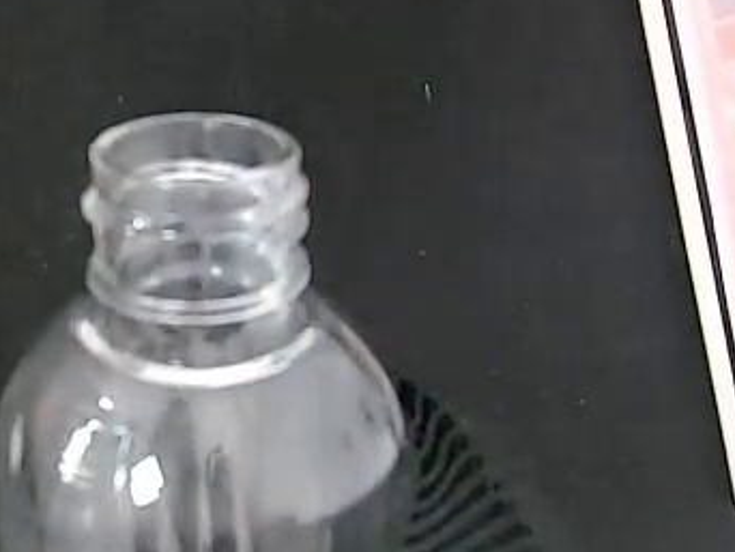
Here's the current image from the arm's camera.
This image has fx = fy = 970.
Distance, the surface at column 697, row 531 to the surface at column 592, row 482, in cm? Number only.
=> 3.4
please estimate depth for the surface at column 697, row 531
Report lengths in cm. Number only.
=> 25.0
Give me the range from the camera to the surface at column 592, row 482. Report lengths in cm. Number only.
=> 23.6
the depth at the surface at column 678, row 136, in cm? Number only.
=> 22.9
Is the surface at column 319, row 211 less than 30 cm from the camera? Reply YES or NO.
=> YES
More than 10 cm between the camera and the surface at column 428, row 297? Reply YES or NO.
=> YES
